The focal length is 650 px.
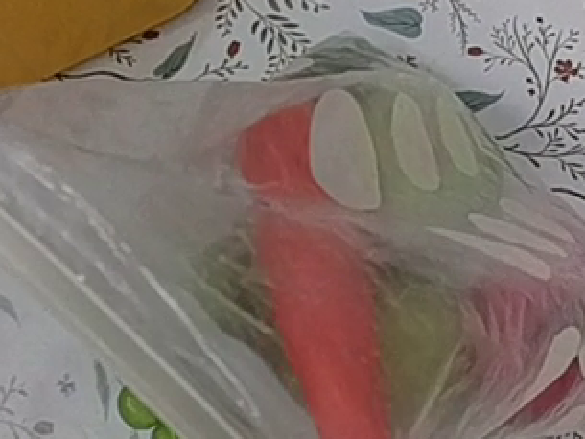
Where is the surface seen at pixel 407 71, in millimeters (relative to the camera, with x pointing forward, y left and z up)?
(329, -59, 76)

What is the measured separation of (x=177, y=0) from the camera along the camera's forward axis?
324 mm

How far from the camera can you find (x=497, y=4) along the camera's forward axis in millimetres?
337

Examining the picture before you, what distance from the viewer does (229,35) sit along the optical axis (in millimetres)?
346

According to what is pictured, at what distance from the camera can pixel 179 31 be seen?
349 millimetres

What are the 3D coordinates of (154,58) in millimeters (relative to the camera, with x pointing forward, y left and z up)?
(346, 76, 88)

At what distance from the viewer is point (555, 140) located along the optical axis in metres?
0.315

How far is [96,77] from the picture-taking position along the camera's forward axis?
0.342 meters

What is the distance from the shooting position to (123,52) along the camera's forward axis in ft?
1.143

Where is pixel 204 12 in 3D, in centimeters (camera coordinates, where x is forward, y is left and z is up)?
(35.1, 5.0, 11.5)

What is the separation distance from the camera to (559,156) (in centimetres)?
31.3

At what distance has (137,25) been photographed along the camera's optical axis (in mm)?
324
